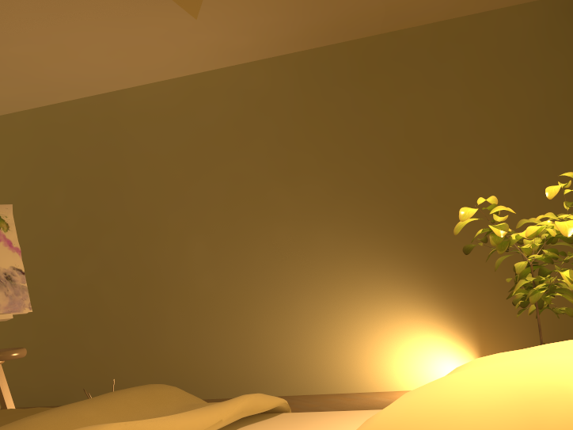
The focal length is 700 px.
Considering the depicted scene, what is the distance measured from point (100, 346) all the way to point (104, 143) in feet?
5.16

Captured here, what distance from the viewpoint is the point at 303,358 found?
190 inches

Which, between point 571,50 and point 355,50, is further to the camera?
point 355,50

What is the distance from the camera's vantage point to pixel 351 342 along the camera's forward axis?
4731mm

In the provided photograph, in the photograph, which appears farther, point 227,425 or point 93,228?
point 93,228

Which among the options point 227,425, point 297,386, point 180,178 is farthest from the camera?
point 180,178

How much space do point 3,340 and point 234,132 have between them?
258 centimetres

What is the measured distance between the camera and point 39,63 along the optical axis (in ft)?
15.6

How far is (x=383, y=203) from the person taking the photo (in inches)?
186

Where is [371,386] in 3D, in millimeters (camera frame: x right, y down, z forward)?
(565, 1142, 4669)

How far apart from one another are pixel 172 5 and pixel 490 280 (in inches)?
101

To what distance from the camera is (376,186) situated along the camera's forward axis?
475 cm

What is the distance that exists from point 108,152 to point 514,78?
3.04 metres

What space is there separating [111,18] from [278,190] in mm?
1629

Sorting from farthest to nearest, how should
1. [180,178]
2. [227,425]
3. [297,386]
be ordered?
[180,178], [297,386], [227,425]

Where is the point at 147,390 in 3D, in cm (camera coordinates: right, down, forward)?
(-38, 48, 194)

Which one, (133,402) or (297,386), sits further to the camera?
(297,386)

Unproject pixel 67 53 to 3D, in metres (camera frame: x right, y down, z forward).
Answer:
(-1.44, -1.06, 4.61)

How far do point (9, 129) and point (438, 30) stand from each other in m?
3.54

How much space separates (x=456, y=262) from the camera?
454 centimetres

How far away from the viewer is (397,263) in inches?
184

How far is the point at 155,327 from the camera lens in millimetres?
5230

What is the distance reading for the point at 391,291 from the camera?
467 cm
